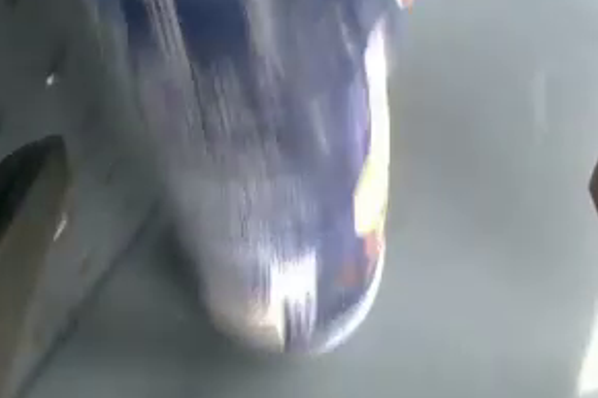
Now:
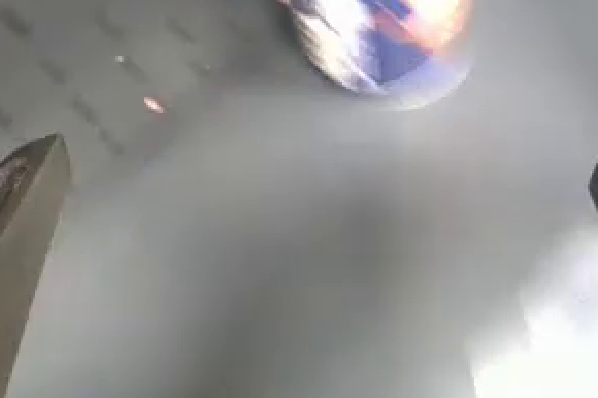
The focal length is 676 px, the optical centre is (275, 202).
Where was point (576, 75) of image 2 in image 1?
[495, 231]
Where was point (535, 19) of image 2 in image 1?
[429, 170]
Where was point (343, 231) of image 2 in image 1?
out of view
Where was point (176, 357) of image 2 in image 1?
out of view
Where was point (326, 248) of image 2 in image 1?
out of view
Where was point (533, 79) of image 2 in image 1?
[452, 245]
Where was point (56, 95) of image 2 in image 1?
out of view
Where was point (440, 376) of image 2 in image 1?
out of view
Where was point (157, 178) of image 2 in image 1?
out of view
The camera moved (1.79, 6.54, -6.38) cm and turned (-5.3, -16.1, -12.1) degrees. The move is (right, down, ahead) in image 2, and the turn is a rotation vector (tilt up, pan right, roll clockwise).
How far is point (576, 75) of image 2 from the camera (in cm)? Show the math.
In image 1: (495, 231)
Lens distortion: small
Without the rotation = (495, 231) rotated by (5.3, 16.1, 12.1) degrees = (724, 242)
Parallax in y = 242 − 75 = 167 px
Pixels from centre = 242 − 202 = 40 px
Depth = (focal length × move down − pixels from centre × move ahead) / parallax = (676 × 6.54 − 40 × (-6.38)) / 167 = (4421.04 − (-255.2)) / 167 = 4676.24 / 167 = 28.0 cm
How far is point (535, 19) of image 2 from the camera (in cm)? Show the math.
In image 1: (429, 170)
Lens distortion: small
Without the rotation = (429, 170) rotated by (5.3, 16.1, 12.1) degrees = (660, 159)
Parallax in y = 159 − 19 = 140 px
Pixels from centre = 159 − 202 = -43 px
Depth = (focal length × move down − pixels from centre × move ahead) / parallax = (676 × 6.54 − (-43) × (-6.38)) / 140 = (4421.04 − 274.34) / 140 = 4146.7 / 140 = 29.6 cm
